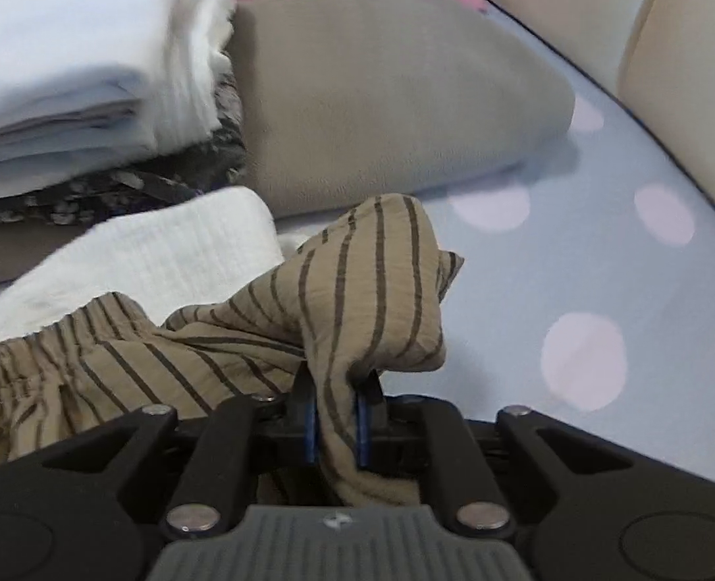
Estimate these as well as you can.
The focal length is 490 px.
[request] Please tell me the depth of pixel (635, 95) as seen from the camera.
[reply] 456 millimetres
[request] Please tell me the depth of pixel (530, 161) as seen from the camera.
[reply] 410 millimetres
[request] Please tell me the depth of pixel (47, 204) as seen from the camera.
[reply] 266 millimetres
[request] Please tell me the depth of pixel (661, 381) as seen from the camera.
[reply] 302 millimetres
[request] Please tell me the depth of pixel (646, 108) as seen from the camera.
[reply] 448 millimetres
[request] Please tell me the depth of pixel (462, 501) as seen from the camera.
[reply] 63 millimetres
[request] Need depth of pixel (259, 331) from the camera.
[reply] 149 millimetres
